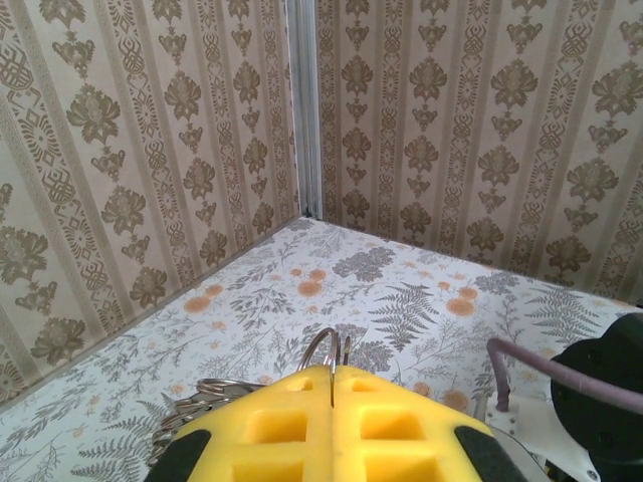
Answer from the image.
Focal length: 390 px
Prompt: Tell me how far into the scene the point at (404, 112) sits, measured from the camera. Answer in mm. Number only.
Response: 730

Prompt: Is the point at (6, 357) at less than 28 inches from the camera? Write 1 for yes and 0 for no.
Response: 1

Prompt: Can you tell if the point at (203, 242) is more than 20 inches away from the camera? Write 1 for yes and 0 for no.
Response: 1

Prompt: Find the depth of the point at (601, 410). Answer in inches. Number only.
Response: 7

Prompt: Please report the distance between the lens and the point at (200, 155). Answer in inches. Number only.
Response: 26

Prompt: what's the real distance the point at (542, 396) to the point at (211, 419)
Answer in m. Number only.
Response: 0.49

